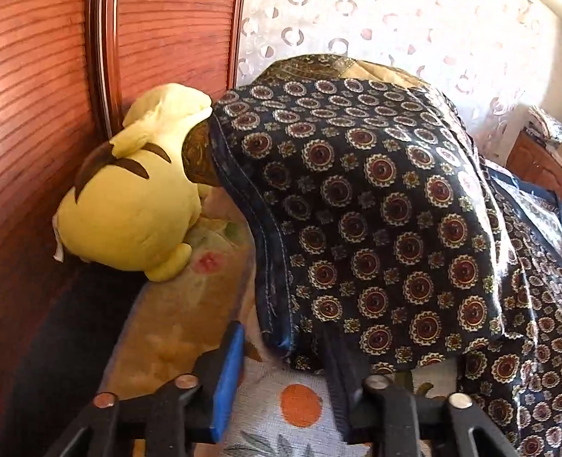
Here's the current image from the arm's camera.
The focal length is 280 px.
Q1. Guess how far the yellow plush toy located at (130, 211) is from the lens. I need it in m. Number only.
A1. 0.319

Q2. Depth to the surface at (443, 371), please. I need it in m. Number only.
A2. 0.103

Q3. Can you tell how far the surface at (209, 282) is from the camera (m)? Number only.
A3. 0.397

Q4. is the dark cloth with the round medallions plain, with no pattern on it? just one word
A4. no

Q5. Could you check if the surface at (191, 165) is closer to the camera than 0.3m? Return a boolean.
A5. True

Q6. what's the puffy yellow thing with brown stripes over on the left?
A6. it's a stuffed plush toy.

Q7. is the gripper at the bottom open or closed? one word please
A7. open

